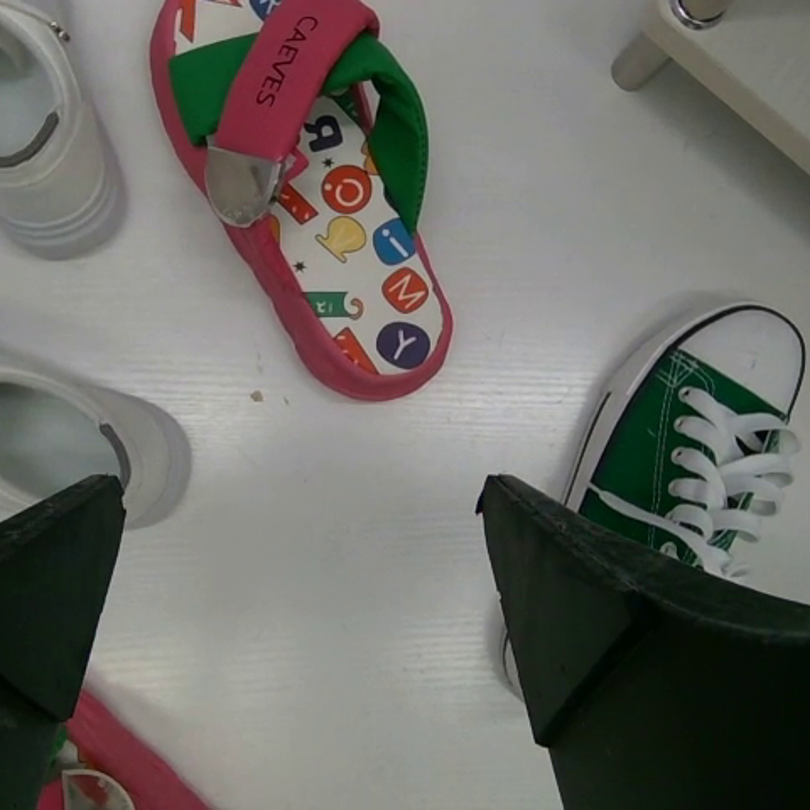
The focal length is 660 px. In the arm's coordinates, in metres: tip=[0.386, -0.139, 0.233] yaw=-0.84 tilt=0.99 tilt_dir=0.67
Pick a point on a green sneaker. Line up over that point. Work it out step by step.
Green sneaker: at (694, 439)
Going straight down, the gripper lands at: (277, 482)
Offset right in the picture ≈ 0.209 m
Offset up in the picture ≈ 0.021 m
Picture right, in the arm's axes = (cos(yaw), sin(yaw)) = (cos(-0.84), sin(-0.84)) = (0.667, -0.745)
Picture up, in the arm's axes = (-sin(yaw), cos(yaw)) = (0.745, 0.667)
Move = offset right × picture right + offset up × picture up = 0.209 × (0.667, -0.745) + 0.021 × (0.745, 0.667) = (0.155, -0.142) m
Goal = tip + move = (0.386, -0.139) + (0.155, -0.142) = (0.541, -0.281) m
Length of the move = √(0.155² + (-0.142)²) = 0.210 m
Lined up already (within 0.02 m)? 0.210 ≥ 0.02, so no
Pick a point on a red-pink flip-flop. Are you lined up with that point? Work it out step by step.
Red-pink flip-flop: at (323, 203)
Going straight down, the gripper lands at: (277, 482)
Offset right in the picture ≈ 0.021 m
Offset up in the picture ≈ 0.142 m
Picture right, in the arm's axes = (cos(yaw), sin(yaw)) = (cos(-0.84), sin(-0.84)) = (0.667, -0.745)
Picture up, in the arm's axes = (-sin(yaw), cos(yaw)) = (0.745, 0.667)
Move = offset right × picture right + offset up × picture up = 0.021 × (0.667, -0.745) + 0.142 × (0.745, 0.667) = (0.120, 0.079) m
Goal = tip + move = (0.386, -0.139) + (0.120, 0.079) = (0.506, -0.060) m
Length of the move = √(0.120² + 0.079²) = 0.144 m
Lined up (within 0.02 m)? 0.144 ≥ 0.02, so no
